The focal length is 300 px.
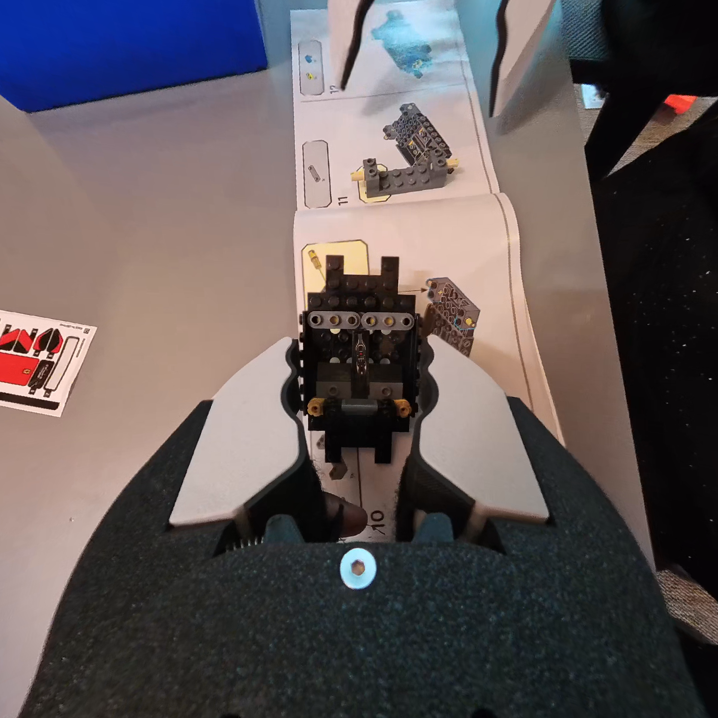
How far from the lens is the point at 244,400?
0.300 ft

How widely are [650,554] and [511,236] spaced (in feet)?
0.560

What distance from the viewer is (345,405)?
0.439ft

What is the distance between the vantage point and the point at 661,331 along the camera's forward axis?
172 millimetres

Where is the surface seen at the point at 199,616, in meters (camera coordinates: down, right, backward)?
(0.038, -0.024, -0.045)

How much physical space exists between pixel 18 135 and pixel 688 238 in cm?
45.7

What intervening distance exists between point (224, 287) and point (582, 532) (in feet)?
0.626

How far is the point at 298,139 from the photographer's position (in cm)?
20.6

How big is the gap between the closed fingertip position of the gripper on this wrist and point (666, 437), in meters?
0.184

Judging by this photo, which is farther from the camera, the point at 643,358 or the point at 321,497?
the point at 643,358

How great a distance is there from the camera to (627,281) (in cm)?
18.4

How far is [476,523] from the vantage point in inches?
2.48

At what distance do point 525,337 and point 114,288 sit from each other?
0.798ft

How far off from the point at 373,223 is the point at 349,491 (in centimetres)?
15.4

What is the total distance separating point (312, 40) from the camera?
9.02 inches

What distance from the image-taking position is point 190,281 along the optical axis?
184 mm

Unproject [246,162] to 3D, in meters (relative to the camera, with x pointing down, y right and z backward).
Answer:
(-0.134, -0.077, -0.205)

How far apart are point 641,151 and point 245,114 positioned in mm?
1387

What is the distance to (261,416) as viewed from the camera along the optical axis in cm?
8.6

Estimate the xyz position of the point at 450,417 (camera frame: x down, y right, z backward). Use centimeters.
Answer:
(1.6, 2.6, -8.4)

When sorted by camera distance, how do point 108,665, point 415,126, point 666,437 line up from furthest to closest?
point 415,126 > point 666,437 > point 108,665

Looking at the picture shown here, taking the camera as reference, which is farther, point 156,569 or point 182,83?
point 182,83

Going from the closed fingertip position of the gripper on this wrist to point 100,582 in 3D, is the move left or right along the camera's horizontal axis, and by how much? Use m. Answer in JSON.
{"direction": "left", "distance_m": 0.044}

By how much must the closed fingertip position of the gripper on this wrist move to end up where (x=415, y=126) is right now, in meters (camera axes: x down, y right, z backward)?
(-0.148, 0.038, -0.059)

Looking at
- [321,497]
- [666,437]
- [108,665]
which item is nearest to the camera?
[108,665]

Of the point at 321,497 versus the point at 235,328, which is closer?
the point at 321,497

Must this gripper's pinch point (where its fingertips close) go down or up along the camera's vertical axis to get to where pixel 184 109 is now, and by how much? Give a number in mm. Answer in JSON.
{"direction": "up", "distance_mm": 173}
